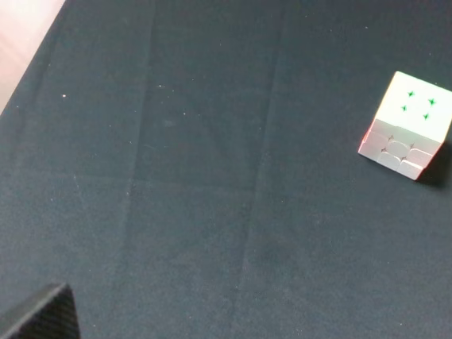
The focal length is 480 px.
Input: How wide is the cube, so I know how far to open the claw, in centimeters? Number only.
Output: 5.5
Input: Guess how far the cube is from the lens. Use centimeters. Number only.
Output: 37.6
